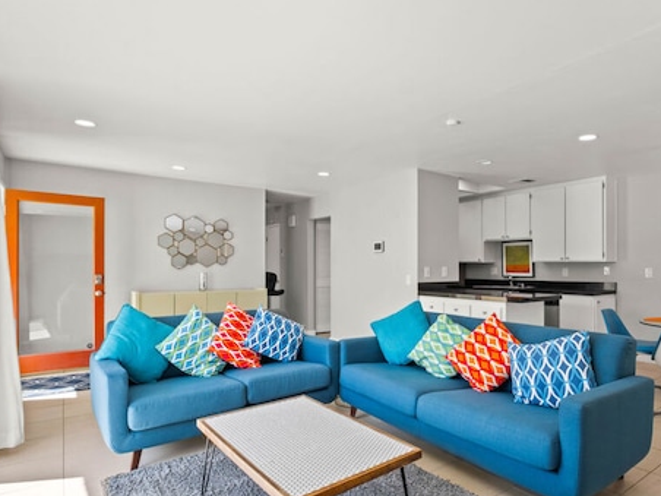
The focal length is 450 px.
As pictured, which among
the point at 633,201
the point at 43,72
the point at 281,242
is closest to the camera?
the point at 43,72

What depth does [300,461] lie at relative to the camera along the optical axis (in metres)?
1.87

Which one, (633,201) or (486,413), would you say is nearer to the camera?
(486,413)

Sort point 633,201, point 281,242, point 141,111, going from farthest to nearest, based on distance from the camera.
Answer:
point 281,242, point 633,201, point 141,111

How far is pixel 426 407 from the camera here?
2.56 metres

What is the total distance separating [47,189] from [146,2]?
421 cm

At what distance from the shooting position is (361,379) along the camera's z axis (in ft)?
10.4

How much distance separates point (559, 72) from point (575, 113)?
83 centimetres

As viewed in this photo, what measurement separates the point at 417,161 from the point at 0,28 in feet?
11.9

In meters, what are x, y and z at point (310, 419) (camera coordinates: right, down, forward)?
(-0.09, 0.87, 2.35)

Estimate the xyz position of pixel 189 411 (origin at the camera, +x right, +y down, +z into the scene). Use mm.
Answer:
(-824, 972, 2818)

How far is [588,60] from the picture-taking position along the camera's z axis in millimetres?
2336

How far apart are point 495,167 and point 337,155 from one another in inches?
73.6

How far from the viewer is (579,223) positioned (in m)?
5.53

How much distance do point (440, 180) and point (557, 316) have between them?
2.24 metres

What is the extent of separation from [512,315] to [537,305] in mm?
368

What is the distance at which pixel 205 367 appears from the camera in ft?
10.6

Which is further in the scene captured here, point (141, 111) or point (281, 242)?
point (281, 242)

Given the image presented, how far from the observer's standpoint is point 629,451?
6.88 ft

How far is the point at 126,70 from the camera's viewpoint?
2790 millimetres

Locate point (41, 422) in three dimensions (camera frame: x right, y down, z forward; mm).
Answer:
(-2150, 1307, 3691)

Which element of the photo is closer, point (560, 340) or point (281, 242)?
point (560, 340)

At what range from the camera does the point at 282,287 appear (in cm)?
845
